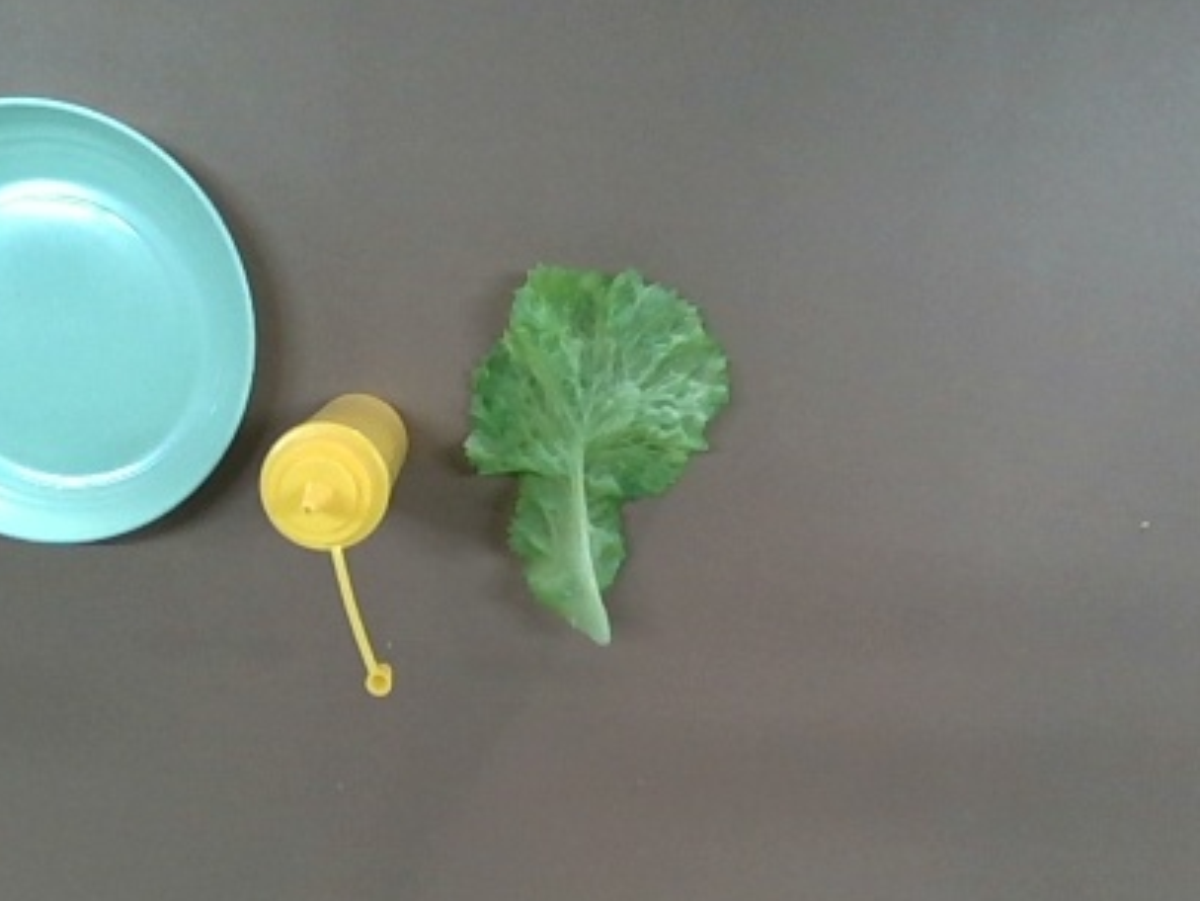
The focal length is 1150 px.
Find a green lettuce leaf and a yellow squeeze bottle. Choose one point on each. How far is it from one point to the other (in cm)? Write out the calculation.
Green lettuce leaf: pixel (591, 422), depth ≈ 53.5 cm
Yellow squeeze bottle: pixel (336, 472), depth ≈ 41.1 cm
Gap across the image ≈ 10.7 cm
Depth gap = 53.5 - 41.1 = 12.4 cm
Total distance = sqrt(gap across the image^2 + depth gap^2) = sqrt(10.7^2 + 12.4^2) = 16.4 cm
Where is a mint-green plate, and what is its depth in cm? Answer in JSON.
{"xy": [37, 315], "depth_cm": 54.0}
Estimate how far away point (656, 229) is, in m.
0.531
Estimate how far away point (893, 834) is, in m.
0.607
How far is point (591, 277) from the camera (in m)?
0.534
